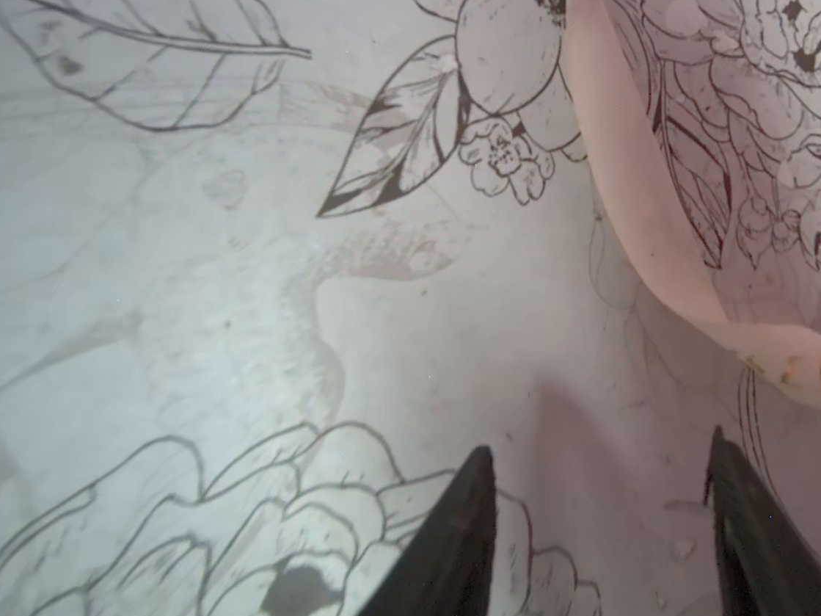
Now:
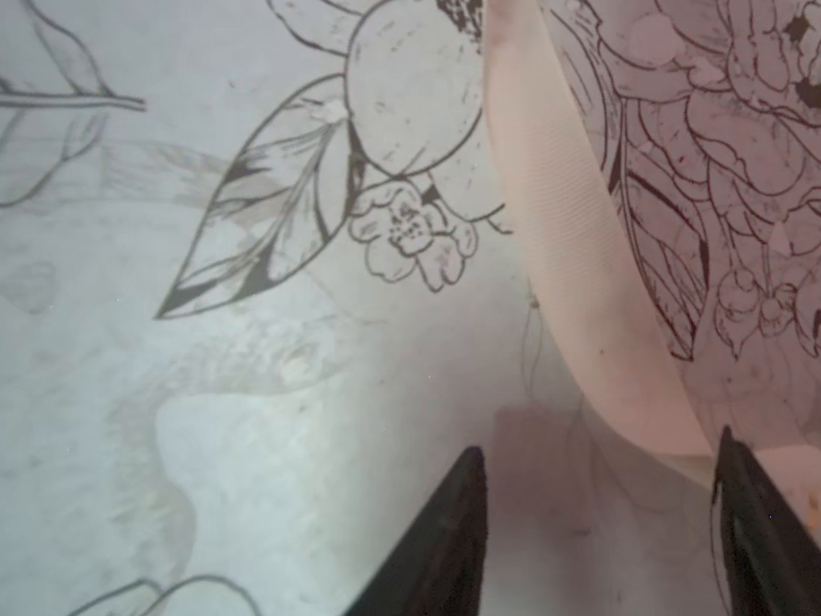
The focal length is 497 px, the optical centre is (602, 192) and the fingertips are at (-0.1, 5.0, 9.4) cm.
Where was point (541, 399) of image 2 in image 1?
[604, 295]
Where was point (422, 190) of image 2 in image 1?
[512, 125]
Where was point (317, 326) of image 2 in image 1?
[435, 228]
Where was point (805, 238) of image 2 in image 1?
[805, 174]
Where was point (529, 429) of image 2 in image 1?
[595, 318]
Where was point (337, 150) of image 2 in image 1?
[449, 93]
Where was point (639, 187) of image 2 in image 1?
[676, 129]
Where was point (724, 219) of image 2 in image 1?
[742, 156]
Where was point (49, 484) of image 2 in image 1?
[237, 342]
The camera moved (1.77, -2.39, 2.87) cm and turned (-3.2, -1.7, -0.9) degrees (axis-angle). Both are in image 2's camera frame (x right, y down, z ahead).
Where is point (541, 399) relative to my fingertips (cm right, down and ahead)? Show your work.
Same point in image 1: (604, 295)
Lens distortion: small
Corrected for the turn = (604, 295) rotated by (3.2, 1.7, 0.9) degrees = (617, 267)
Disparity in y = 267 − 399 = -132 px
Pixels from centre = 267 − 192 = 75 px
Depth = (focal length × move down − pixels from centre × move ahead) / disparity = (497 × (-2.39) − 75 × 2.87) / (-132) = (-1187.83 − 215.25) / (-132) = -1403.08 / (-132) = 10.6 cm
Right of the camera ≈ -1.3 cm
Down from the camera ≈ 4.1 cm
From the fingertips = (right, down, depth) − fingertips = (-1.3, 4.1, 10.6) − (-0.1, 5.0, 9.4) = (-1.2, -0.9, 1.2) cm
Would the fingertips close on that exact spot? maybe
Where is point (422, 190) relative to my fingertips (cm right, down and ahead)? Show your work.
Same point in image 1: (512, 125)
Lens distortion: small
Corrected for the turn = (512, 125) rotated by (3.2, 1.7, 0.9) degrees = (528, 96)
Disparity in x = 528 − 422 = 106 px
Pixels from centre = 528 − 602 = -74 px
Depth = (focal length × move right − pixels from centre × move ahead) / disparity = (497 × 1.77 − (-74) × 2.87) / 106 = (879.69 − (-212.38)) / 106 = 1092.07 / 106 = 10.3 cm
Right of the camera = (x − centre x) × depth / focal length = (422 − 602) × 10.3 / 497 = -3.7 cm
Down from the camera = (y − centre y) × depth / focal length = (190 − 192) × 10.3 / 497 = 0.0 cm
From the fingertips = (right, down, depth) − fingertips = (-3.7, 0.0, 10.3) − (-0.1, 5.0, 9.4) = (-3.6, -5.0, 0.9) cm
Would the fingertips close on that exact spot? no
